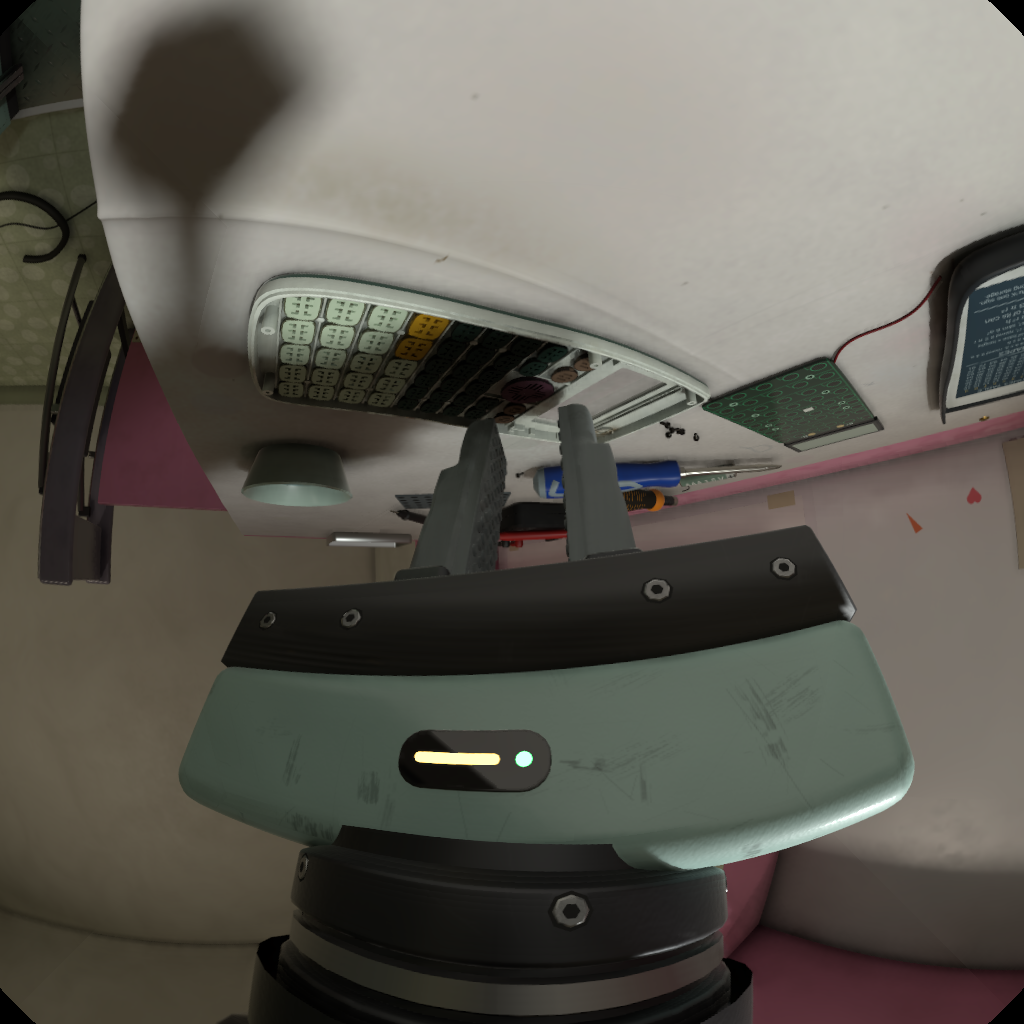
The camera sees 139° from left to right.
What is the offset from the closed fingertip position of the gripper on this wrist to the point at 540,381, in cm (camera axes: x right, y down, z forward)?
(0.3, -1.7, -1.2)

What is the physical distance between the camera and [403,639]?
0.06 m

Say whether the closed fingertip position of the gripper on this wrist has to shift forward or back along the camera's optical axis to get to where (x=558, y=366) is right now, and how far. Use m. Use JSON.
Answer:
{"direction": "back", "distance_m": 0.018}

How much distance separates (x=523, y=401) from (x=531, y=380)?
0.70 inches

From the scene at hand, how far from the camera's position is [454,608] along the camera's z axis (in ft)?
0.21

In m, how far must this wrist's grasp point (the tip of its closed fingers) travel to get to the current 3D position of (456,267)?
0.07

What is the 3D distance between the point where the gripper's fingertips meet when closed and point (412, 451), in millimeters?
94

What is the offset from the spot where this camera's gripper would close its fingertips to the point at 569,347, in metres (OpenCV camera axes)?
(0.010, -0.022, -0.030)

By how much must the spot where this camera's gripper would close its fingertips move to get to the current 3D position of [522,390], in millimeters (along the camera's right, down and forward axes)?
(-3, -15, -6)

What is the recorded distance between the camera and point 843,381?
12.9 cm

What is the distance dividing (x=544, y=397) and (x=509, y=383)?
1.7cm

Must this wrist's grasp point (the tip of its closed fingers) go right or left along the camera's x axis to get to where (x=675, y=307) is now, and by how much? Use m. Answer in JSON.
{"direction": "right", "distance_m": 0.038}

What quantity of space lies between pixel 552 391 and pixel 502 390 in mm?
18

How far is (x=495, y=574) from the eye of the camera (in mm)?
69

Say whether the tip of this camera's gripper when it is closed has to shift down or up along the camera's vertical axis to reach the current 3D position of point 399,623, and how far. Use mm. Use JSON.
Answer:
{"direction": "down", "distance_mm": 45}

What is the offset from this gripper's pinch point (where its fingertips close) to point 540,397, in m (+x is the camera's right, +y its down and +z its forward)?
(0.003, -0.015, 0.001)

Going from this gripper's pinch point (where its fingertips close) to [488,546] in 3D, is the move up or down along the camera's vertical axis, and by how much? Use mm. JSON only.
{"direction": "down", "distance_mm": 36}

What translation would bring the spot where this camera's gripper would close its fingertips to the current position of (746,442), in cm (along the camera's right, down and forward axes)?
(13.3, -1.4, 7.2)

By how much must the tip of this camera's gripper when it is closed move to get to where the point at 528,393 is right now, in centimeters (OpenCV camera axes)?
(-0.1, -1.5, -0.3)

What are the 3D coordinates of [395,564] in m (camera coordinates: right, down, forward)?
(-0.415, 0.187, 1.454)
